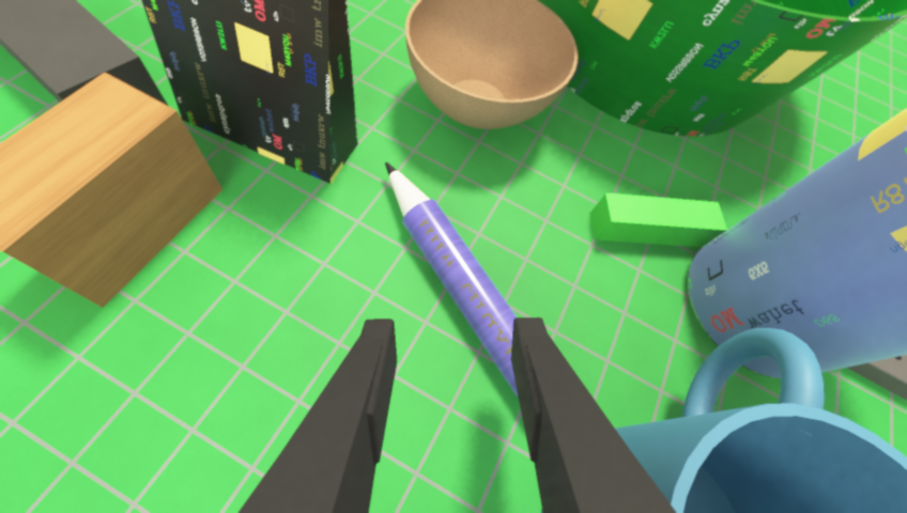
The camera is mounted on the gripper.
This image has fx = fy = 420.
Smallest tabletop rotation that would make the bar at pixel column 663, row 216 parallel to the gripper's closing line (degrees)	0
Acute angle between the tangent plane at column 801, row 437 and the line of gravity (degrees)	0
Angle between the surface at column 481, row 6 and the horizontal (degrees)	75
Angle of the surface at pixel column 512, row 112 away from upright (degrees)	11
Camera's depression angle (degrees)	62
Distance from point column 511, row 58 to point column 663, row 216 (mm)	126
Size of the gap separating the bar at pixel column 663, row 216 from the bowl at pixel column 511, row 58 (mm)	52
